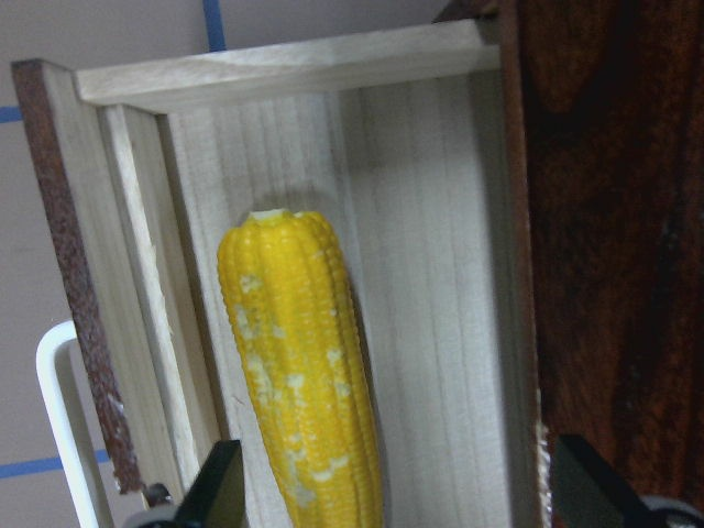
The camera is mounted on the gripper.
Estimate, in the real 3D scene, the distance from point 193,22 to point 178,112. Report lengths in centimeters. Around 13.6 cm.
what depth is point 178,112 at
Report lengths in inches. Around 8.9 in.
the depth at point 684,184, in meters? Around 0.156 m.
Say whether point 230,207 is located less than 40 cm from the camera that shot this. Yes.
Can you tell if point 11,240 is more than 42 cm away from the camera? No.
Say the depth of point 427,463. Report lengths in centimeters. Around 27.0 cm.
